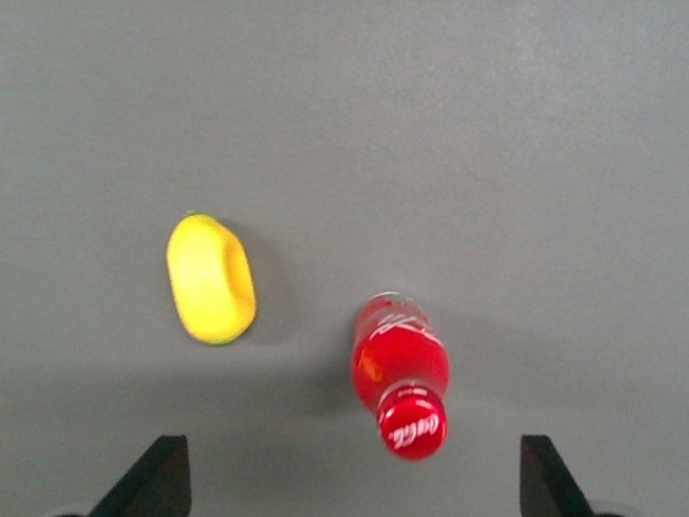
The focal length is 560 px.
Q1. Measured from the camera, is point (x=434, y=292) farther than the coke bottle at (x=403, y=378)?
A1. yes

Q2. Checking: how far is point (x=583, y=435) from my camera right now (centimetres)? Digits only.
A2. 39.7

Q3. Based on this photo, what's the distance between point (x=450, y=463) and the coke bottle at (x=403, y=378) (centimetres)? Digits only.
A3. 20.4

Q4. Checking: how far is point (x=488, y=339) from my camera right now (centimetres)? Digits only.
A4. 39.1

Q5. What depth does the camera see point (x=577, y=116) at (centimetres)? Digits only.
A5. 37.7

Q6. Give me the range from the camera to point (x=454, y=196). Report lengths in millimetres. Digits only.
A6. 382

